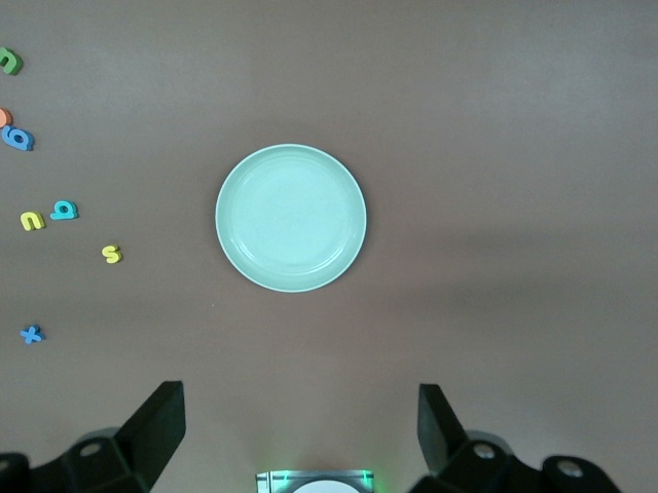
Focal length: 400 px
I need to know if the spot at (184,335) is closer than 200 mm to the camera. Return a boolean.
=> False
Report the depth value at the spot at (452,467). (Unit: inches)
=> Approximately 4.0 in.
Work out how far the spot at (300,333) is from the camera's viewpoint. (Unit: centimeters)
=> The camera is 59.6 cm from the spot at (300,333).
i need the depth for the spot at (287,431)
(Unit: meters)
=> 0.643 m.
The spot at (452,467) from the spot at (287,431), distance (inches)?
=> Just about 23.7 in.
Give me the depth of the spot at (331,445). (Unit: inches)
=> About 25.7 in from the camera.
